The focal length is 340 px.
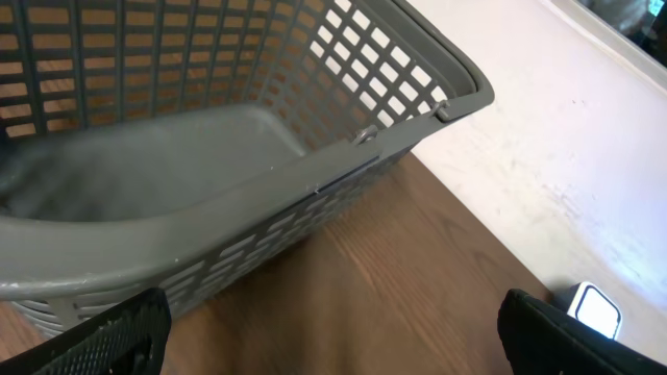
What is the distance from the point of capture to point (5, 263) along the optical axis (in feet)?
0.295

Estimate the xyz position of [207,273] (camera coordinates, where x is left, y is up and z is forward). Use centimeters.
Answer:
(8.2, -5.5, 21.6)

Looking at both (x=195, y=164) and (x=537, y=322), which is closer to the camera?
(x=537, y=322)

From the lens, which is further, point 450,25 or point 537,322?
point 450,25

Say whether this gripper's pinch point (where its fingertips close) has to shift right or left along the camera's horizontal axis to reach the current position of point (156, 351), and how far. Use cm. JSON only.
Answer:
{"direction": "left", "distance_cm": 4.7}

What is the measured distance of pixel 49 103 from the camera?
1.079 ft

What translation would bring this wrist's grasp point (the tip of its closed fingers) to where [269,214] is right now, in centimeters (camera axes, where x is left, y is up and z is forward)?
(2.4, 2.4, 3.2)

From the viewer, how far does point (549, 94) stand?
1.883 ft

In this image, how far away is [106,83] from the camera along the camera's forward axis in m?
0.350

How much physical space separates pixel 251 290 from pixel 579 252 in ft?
1.952

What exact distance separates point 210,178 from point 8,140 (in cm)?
18.9

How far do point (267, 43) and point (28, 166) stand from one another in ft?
0.986

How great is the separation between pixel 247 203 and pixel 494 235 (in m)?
0.685

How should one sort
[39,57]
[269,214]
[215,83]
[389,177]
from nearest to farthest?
[269,214] → [39,57] → [215,83] → [389,177]

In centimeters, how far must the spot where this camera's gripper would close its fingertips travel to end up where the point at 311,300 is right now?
33.5

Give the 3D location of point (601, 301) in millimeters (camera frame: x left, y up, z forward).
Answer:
(-449, -192, 565)

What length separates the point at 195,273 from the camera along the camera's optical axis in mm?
194

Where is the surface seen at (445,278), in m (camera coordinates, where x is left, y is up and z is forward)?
(-0.178, -0.147, 0.549)

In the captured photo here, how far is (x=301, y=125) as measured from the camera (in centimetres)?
51.1

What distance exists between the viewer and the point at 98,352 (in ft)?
0.223

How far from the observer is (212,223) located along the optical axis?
0.382 ft

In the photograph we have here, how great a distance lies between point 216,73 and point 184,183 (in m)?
0.152

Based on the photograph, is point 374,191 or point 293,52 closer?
point 293,52

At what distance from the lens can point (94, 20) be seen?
0.979 feet

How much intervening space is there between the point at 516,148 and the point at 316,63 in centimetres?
41.5

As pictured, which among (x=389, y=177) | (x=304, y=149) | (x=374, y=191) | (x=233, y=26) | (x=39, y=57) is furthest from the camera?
(x=389, y=177)

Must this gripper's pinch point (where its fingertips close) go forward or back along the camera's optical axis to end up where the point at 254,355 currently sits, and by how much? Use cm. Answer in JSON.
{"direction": "forward", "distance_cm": 24.9}
